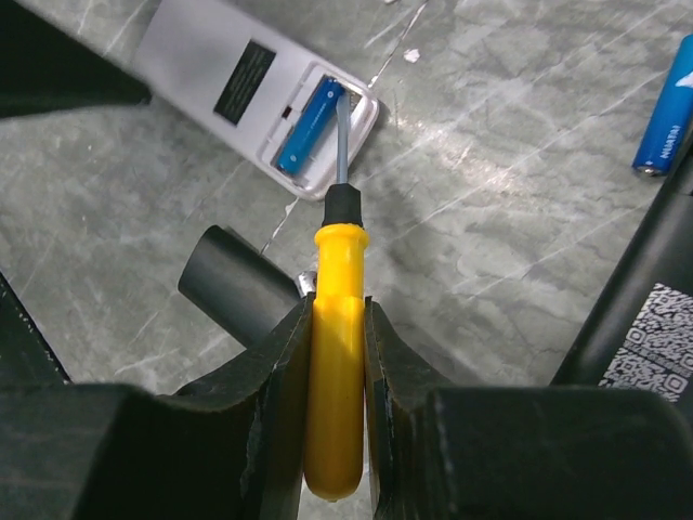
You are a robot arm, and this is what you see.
Input: Need to know the nearer one: the spot at pixel column 552, row 299 or the spot at pixel column 36, row 69.
Output: spot at pixel column 552, row 299
Input: what is distance of the spot at pixel column 57, row 309 to the camera
Use cm. Number only.
Output: 26.8
Input: farther from camera: the spot at pixel column 310, row 469 than the spot at pixel column 15, row 288?
Output: no
Input: What's the depth to the spot at pixel column 17, row 285? Use cm. Number only.
Output: 28.8
Input: Compute the norm of the vector from the spot at pixel column 266, row 143 to the spot at pixel column 17, row 285. Use cm. Number only.
Output: 22.7
